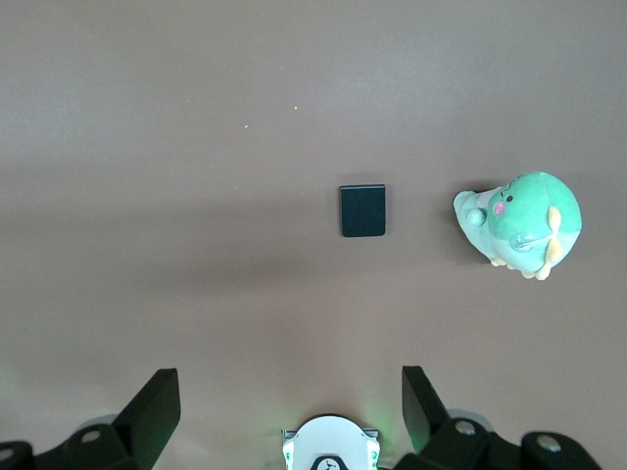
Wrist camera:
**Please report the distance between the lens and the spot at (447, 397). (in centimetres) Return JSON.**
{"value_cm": 70.8}

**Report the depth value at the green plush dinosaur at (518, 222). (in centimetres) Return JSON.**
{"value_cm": 44.9}

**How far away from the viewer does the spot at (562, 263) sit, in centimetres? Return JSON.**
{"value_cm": 63.2}

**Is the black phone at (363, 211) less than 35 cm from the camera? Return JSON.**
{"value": false}

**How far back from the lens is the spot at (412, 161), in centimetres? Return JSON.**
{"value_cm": 60.0}

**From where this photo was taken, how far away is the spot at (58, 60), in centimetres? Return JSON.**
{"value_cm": 58.2}

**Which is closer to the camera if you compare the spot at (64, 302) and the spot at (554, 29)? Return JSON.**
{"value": "spot at (554, 29)"}

